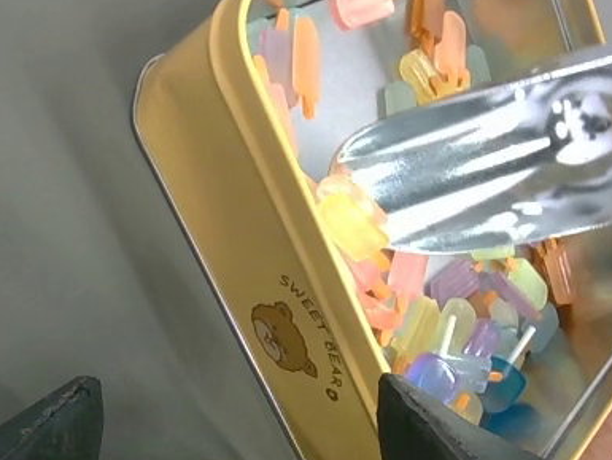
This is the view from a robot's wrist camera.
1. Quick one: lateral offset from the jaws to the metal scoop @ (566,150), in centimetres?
right by 10.7 cm
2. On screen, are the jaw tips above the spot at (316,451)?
yes
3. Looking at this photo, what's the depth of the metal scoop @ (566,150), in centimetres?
20.1 cm
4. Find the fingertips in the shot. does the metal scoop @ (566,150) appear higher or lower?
higher
